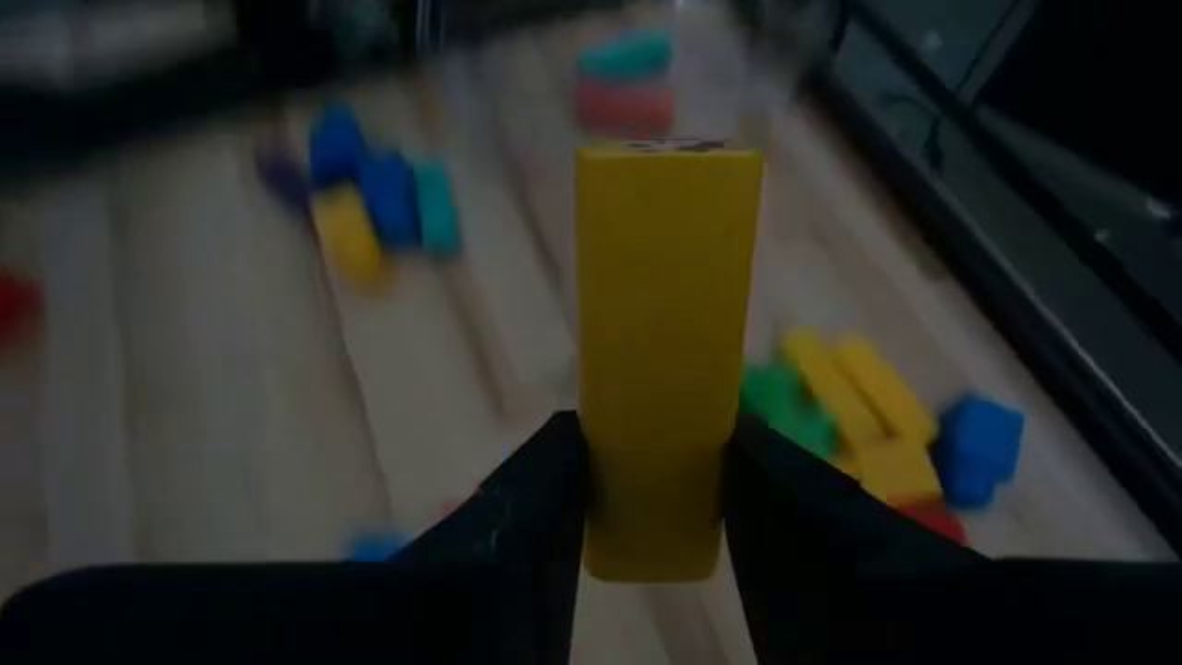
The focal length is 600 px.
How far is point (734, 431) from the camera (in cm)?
9.6
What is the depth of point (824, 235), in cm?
42.0
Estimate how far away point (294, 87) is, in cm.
48.3
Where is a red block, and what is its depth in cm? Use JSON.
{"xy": [621, 109], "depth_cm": 46.1}
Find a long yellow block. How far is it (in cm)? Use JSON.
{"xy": [667, 193], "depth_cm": 7.7}
